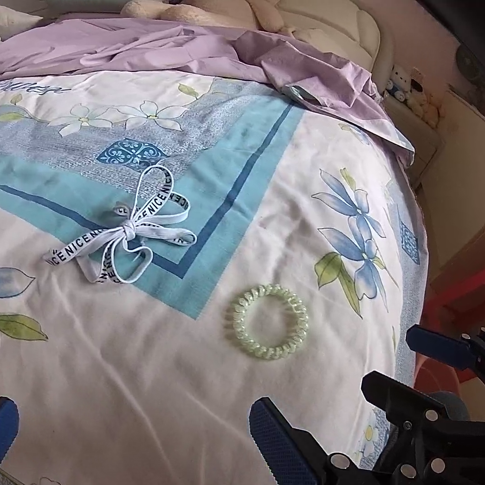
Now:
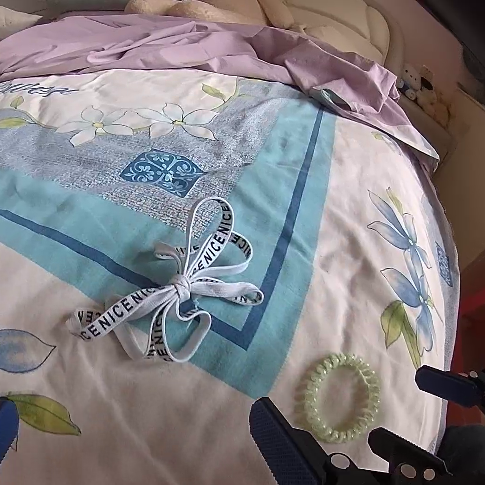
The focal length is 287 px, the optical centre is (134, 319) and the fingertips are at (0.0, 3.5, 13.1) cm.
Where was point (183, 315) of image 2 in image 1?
[129, 249]
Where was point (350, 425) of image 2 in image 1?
[279, 344]
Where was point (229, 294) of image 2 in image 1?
[168, 237]
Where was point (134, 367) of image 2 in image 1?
[93, 290]
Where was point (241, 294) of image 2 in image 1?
[178, 237]
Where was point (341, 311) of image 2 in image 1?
[274, 256]
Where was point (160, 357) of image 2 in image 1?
[110, 279]
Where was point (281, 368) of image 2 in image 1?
[211, 293]
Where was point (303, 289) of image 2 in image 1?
[237, 238]
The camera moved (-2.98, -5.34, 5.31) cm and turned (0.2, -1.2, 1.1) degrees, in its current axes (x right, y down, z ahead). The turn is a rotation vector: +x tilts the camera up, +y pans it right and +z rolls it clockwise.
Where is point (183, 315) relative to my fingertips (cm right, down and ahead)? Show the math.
In image 1: (129, 249)
Lens distortion: small
Without the rotation = (129, 249) rotated by (-0.2, 1.2, -1.1) degrees = (134, 250)
Shift in y = 250 - 315 = -65 px
Pixels from centre = 250 - 319 = -69 px
Depth = (focal length × move down - pixels from centre × move ahead) / shift = (287 × (-5.34) - (-69) × 5.31) / (-65) = (-1532.58 - (-366.39)) / (-65) = -1166.19 / (-65) = 17.9 cm
Right of the camera = (x - centre x) × depth / focal length = (183 - 134) × 17.9 / 287 = 3.1 cm
Down from the camera = (y - centre y) × depth / focal length = (315 - 319) × 17.9 / 287 = -0.2 cm
From the fingertips = (right, down, depth) - fingertips = (3.1, -0.2, 17.9) - (0.0, 3.5, 13.1) = (3.1, -3.7, 4.8) cm
Would closing now pinch that exact spot? no
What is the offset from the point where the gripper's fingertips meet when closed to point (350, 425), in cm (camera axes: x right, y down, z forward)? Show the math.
In image 1: (279, 344)
Lens distortion: too large to triangulate
Depth ≈ 14.3 cm
Right of the camera ≈ 14.6 cm
Down from the camera ≈ 7.1 cm
From the fingertips = (right, down, depth) - fingertips = (14.6, 7.1, 14.3) - (0.0, 3.5, 13.1) = (14.6, 3.6, 1.2) cm
Would closing now pinch that exact spot? no
